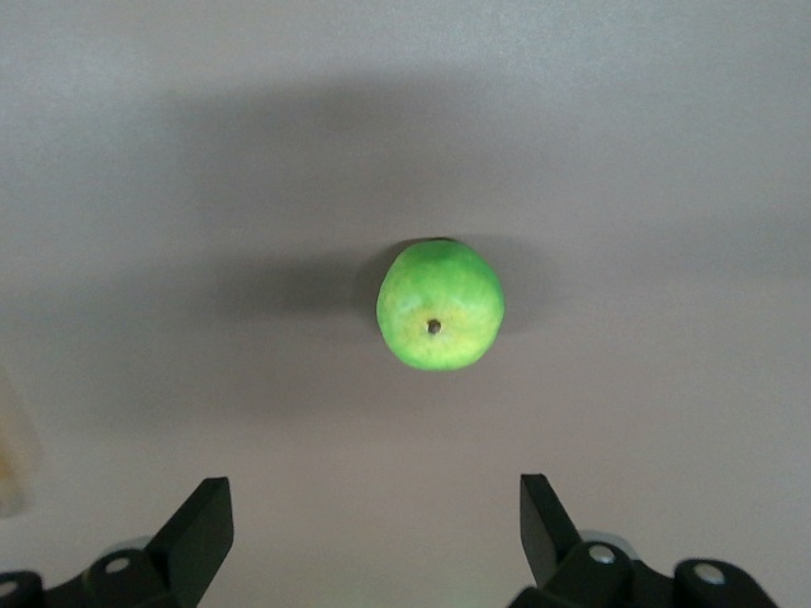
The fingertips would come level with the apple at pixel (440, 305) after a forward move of 125 millimetres.
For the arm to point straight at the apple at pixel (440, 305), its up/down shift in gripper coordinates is 46 millimetres up.
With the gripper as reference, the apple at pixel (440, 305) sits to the right.
